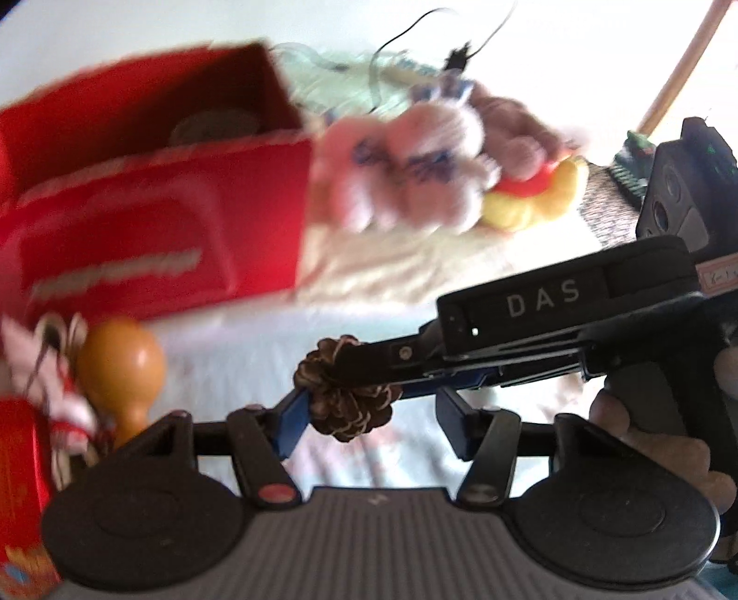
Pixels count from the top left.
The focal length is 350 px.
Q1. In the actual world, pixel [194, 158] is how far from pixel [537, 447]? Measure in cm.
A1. ~17.1 cm.

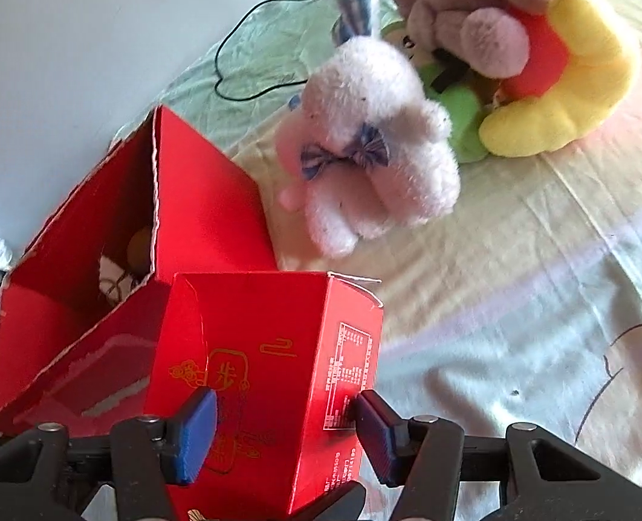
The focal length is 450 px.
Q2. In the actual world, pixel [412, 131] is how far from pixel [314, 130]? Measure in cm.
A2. ~6.1 cm.

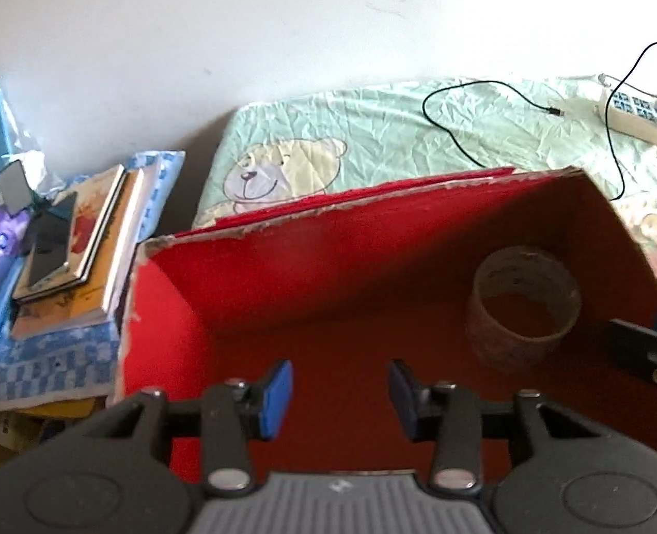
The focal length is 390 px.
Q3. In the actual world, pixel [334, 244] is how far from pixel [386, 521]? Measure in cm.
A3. ~19.6 cm.

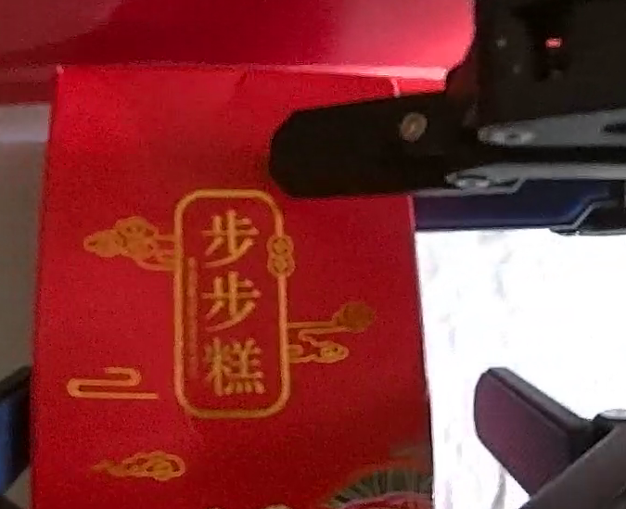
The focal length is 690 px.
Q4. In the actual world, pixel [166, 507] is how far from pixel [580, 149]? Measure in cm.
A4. ~8.8 cm.

